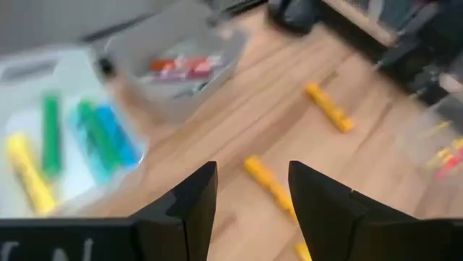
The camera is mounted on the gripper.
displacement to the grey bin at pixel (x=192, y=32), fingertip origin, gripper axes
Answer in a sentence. The hand-frame displacement from the fingertips to the grey bin is 9.3 cm left, 8.3 cm up and 39.9 cm forward.
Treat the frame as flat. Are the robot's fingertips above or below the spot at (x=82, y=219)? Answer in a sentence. The robot's fingertips appear above the spot at (x=82, y=219) in the frame.
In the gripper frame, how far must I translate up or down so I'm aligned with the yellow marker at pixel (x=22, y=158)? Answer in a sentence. The up/down offset of the yellow marker at pixel (x=22, y=158) from the tool axis, in the gripper's own frame, is 6.9 cm down.
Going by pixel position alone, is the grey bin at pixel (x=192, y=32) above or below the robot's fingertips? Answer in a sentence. The grey bin at pixel (x=192, y=32) appears above the robot's fingertips in the photo.
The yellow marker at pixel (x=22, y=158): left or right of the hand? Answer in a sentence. Measured against the claw, the yellow marker at pixel (x=22, y=158) lies left.
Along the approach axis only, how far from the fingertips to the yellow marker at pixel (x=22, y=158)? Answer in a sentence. Along where the gripper points, the separation between its tips and the yellow marker at pixel (x=22, y=158) is 15.4 cm.
